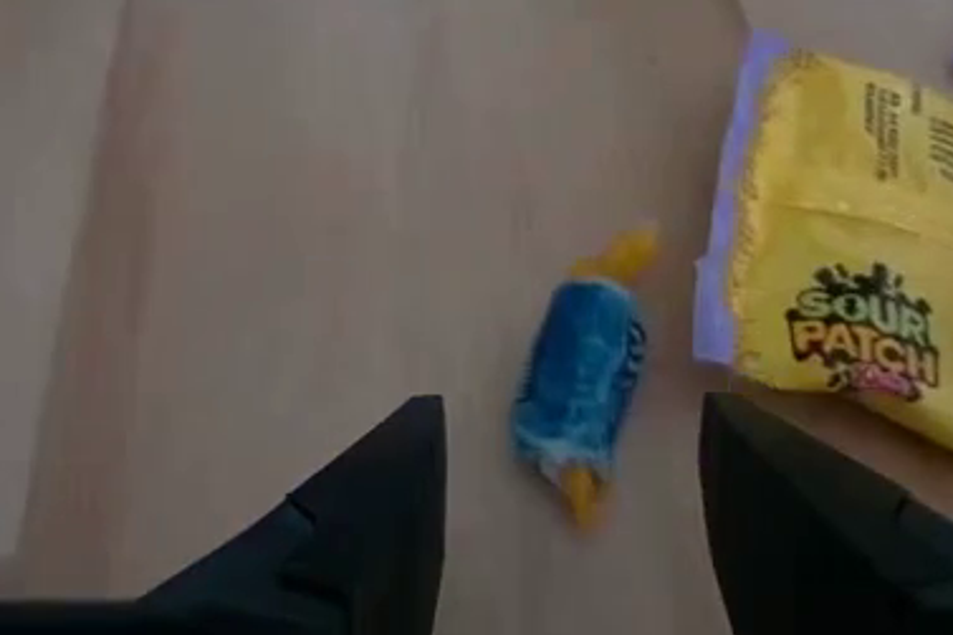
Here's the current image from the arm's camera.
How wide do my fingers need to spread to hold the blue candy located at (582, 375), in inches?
0.7 inches
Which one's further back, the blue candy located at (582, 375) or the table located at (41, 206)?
the table
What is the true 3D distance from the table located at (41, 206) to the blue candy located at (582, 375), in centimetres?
10.6 centimetres
